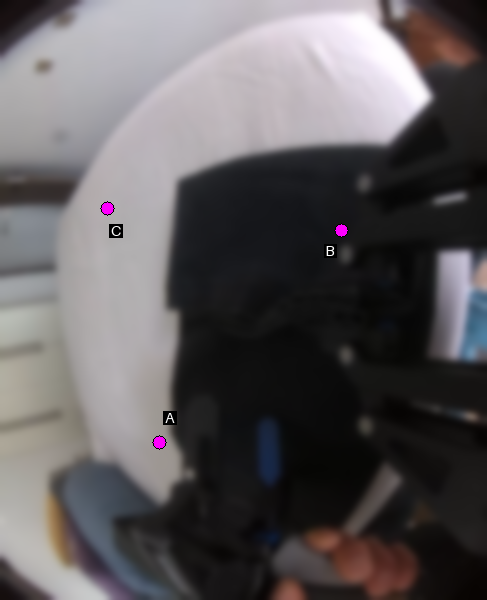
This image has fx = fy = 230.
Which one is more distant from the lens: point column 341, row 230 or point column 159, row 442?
Point column 159, row 442.

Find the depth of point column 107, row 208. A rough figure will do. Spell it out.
Thirty-one centimetres.

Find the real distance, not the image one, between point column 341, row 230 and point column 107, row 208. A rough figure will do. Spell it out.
Thirty-seven centimetres.

